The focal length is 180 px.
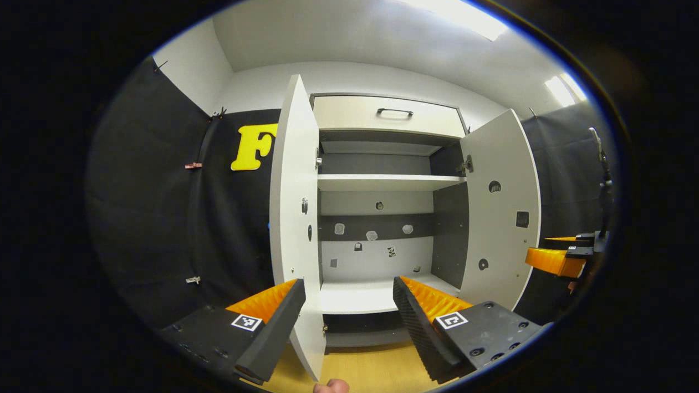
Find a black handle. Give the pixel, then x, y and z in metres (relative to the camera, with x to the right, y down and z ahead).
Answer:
(394, 112), at (0.141, -0.305, 0.501)

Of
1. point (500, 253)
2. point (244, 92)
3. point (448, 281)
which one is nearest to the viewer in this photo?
point (500, 253)

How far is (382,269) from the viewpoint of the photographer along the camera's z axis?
758 mm

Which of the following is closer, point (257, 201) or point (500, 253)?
point (500, 253)

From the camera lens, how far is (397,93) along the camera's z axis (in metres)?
1.31

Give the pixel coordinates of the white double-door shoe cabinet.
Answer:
(376,295)

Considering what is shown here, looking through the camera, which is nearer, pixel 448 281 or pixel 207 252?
pixel 448 281

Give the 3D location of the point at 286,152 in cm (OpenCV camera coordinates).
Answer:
(-8.4, -6.6, 22.1)

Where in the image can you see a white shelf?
(381,182)

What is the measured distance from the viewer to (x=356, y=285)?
2.231 ft

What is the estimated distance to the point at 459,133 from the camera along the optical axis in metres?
0.50

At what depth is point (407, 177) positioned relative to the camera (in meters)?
0.49

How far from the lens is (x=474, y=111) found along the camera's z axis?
4.652 ft

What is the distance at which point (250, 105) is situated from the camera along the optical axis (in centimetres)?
98.1

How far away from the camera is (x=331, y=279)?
75.8 cm

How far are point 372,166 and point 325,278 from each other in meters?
0.62

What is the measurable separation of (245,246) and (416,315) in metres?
0.90

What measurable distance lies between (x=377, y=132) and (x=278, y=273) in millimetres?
487

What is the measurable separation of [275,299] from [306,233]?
240 millimetres

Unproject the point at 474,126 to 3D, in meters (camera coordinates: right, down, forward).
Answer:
(1.314, -0.854, 1.417)
